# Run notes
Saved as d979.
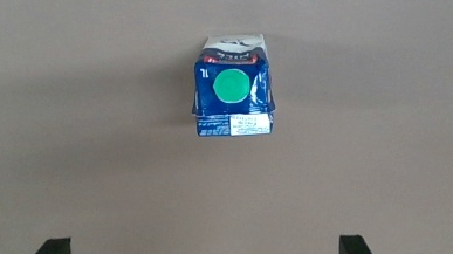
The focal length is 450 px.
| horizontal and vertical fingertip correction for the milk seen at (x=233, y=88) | right by 1cm, up by 2cm |
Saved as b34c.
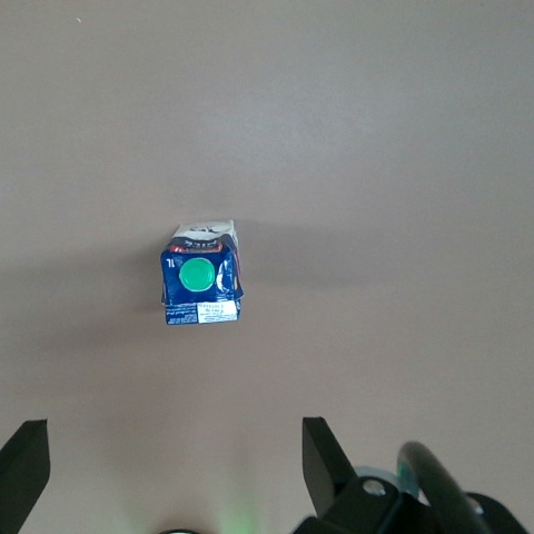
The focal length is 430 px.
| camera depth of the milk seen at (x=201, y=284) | 41cm |
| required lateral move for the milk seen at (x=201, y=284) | right |
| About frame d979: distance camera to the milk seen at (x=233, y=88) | 43cm |
